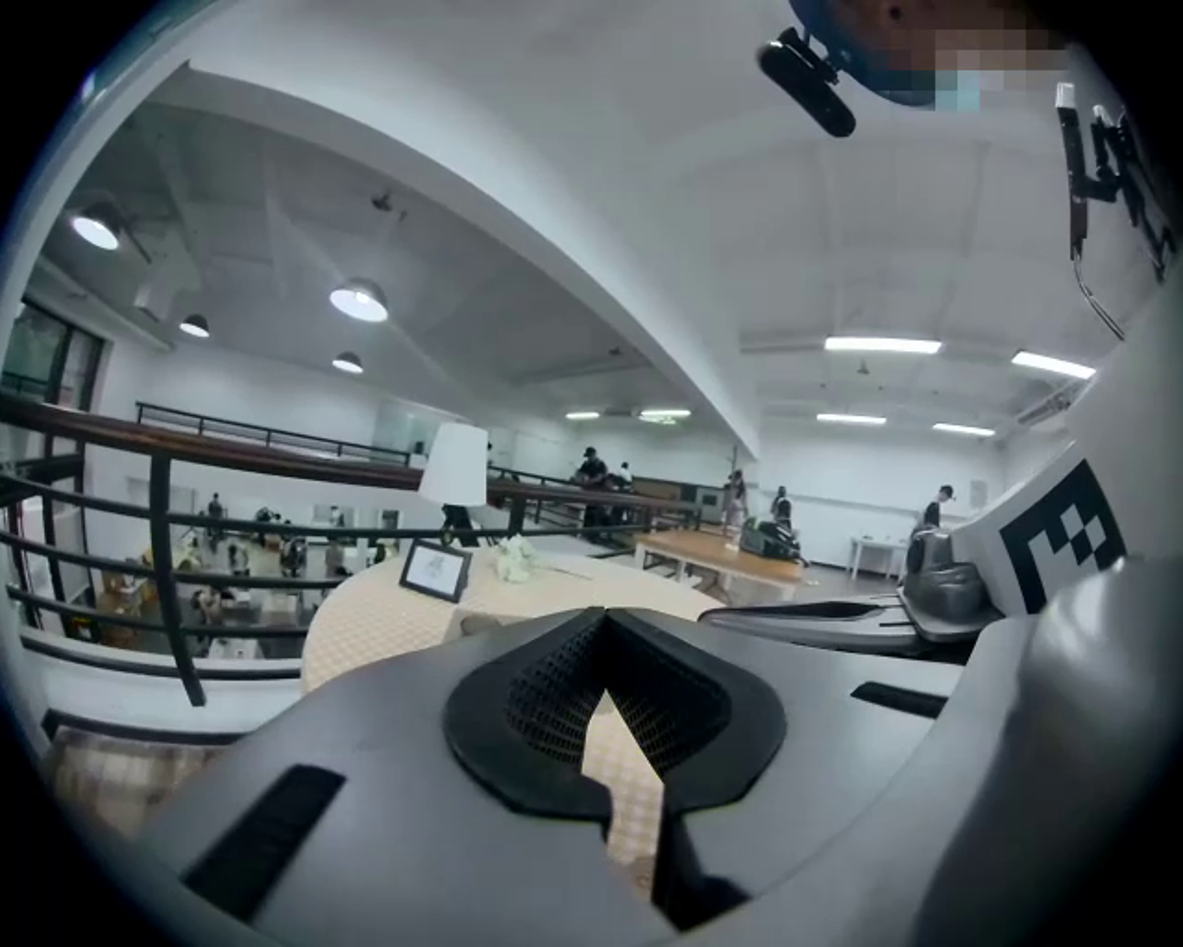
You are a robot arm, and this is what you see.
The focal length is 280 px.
The depth of the white lamp seen at 453,478 is 54.4 cm.
Measured across, the white lamp seen at 453,478 comes to 12.3 cm.
